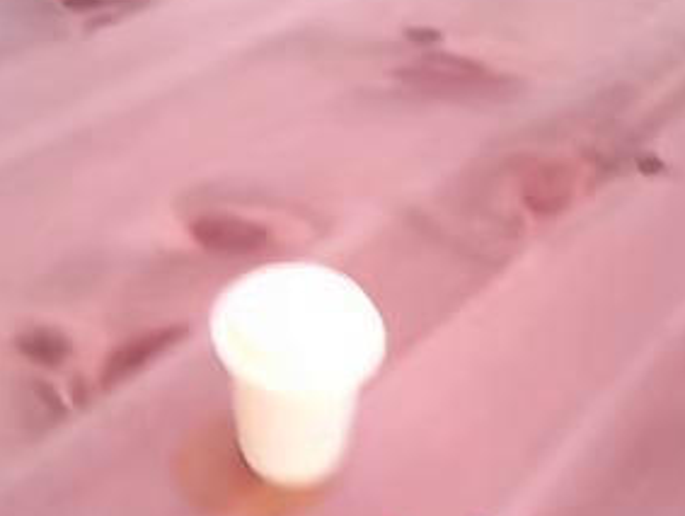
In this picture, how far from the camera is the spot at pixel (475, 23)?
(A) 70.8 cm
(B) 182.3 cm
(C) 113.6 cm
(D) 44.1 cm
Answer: (D) 44.1 cm
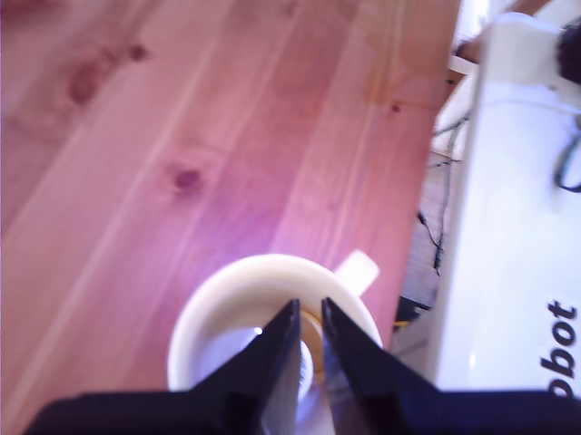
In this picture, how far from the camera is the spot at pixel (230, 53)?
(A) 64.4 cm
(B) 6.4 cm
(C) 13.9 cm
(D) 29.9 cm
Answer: (D) 29.9 cm
